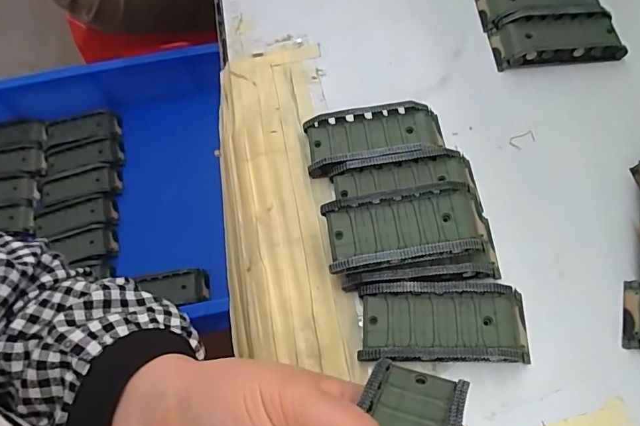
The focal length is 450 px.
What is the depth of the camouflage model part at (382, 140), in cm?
32.3
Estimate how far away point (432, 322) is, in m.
0.257
